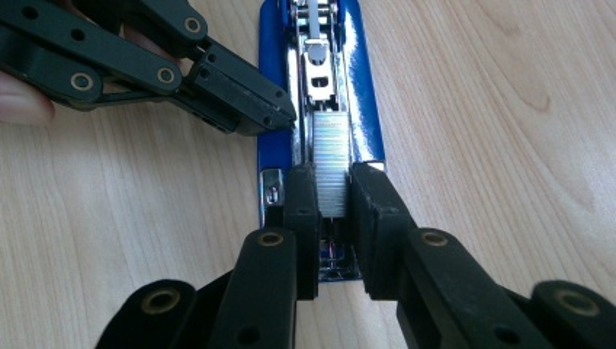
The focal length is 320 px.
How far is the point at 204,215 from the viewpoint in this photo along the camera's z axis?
146 millimetres

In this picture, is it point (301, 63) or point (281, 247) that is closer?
point (281, 247)

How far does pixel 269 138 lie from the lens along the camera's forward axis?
13.8cm

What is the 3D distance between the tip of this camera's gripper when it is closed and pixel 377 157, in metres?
0.034

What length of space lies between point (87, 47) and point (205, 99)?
0.036m

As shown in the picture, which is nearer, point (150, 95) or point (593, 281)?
point (150, 95)

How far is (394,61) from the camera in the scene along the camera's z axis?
15.7 centimetres

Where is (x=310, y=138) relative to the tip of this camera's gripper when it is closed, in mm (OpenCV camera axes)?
(-8, -20, 7)

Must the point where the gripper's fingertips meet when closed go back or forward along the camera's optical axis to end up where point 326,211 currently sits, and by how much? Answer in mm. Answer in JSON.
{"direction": "back", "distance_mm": 21}

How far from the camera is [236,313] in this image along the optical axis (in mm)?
49

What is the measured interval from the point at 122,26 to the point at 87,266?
105 mm

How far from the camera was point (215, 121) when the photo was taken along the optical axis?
0.381 ft

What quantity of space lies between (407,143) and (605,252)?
0.339 feet

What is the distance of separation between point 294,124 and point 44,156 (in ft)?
0.402

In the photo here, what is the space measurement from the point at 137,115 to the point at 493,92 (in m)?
0.175

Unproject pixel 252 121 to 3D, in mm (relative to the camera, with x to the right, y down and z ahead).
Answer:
(-20, -19, 116)

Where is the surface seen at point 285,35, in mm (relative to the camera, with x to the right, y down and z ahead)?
(-9, -60, 137)

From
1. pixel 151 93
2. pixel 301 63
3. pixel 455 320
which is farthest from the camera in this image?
pixel 301 63

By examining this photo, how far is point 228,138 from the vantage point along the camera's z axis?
0.151 metres

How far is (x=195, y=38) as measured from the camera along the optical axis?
0.105 m

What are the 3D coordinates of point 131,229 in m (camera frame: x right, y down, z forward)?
(-0.081, 0.025, 0.145)

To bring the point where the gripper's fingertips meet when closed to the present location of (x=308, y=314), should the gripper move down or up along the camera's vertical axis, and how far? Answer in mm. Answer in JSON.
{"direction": "down", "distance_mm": 56}

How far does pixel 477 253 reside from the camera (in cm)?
14.5

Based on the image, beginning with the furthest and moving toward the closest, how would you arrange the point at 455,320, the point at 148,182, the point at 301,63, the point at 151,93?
the point at 148,182
the point at 301,63
the point at 151,93
the point at 455,320

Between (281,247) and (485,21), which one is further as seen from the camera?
(485,21)

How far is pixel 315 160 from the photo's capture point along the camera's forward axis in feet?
0.302

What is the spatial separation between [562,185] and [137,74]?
0.184 metres
